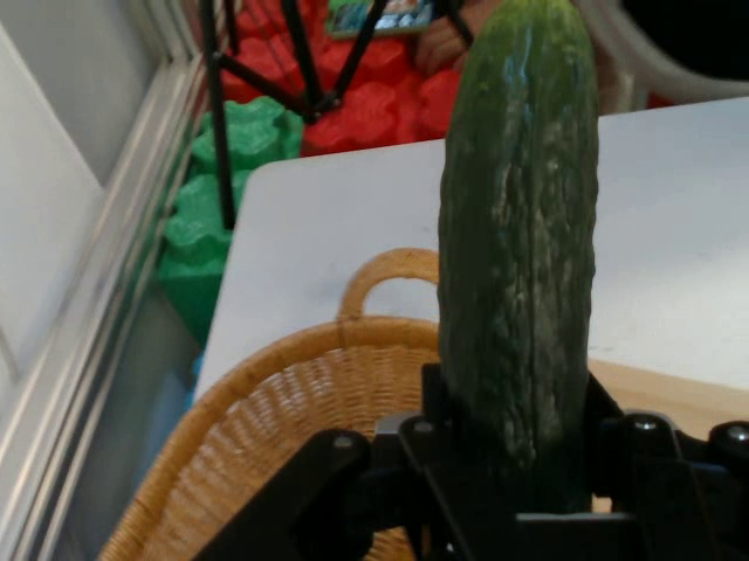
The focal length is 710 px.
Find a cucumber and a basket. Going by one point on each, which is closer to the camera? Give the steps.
Cucumber: pixel (519, 189), depth ≈ 13.7 cm
Basket: pixel (344, 373), depth ≈ 50.2 cm
Compare the depths: 13.7 < 50.2
Closer: cucumber
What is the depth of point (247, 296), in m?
0.659
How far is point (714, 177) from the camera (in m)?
0.639
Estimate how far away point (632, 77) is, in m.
0.802
